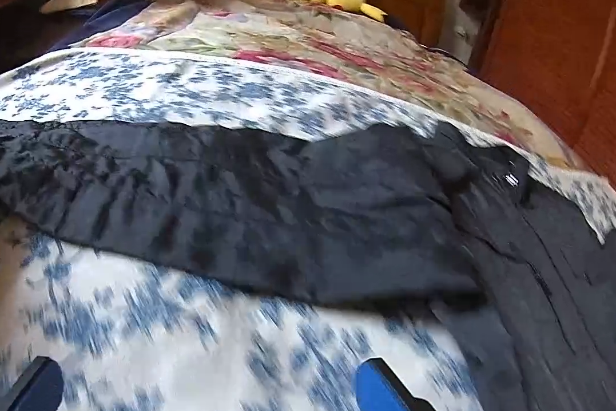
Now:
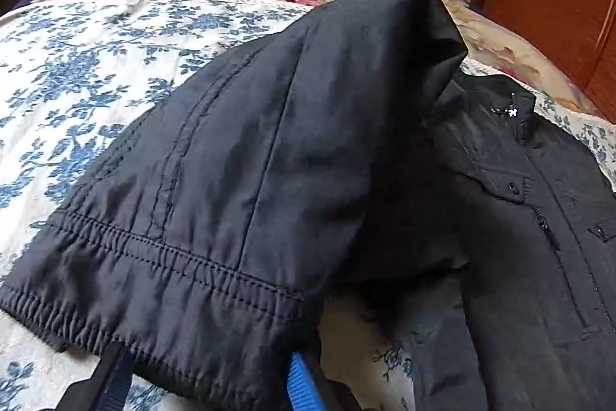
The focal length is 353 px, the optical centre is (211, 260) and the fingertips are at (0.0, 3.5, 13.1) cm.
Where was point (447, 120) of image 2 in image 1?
[459, 191]
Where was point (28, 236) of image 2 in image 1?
[141, 274]
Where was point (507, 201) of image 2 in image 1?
[508, 257]
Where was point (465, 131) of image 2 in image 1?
[473, 199]
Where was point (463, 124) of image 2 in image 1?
[471, 193]
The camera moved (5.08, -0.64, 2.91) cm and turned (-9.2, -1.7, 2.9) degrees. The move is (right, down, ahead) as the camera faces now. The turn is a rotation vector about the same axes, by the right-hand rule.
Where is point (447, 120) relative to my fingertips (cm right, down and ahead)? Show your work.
Match in image 1: (459, 191)
Lens distortion: too large to triangulate
Depth ≈ 21.6 cm
Right of the camera ≈ 18.7 cm
Down from the camera ≈ -11.0 cm
From the fingertips = (right, down, depth) - fingertips = (18.7, -11.0, 21.6) - (0.0, 3.5, 13.1) = (18.7, -14.5, 8.5) cm
If I closed now, would that point be between the fingertips? no
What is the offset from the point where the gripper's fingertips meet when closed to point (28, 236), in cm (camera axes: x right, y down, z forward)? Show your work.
Match in image 1: (141, 274)
Lens distortion: too large to triangulate
Depth ≈ 14.5 cm
Right of the camera ≈ -8.3 cm
Down from the camera ≈ -1.1 cm
From the fingertips = (right, down, depth) - fingertips = (-8.3, -1.1, 14.5) - (0.0, 3.5, 13.1) = (-8.3, -4.6, 1.4) cm
If I closed now, would that point be between the fingertips? no
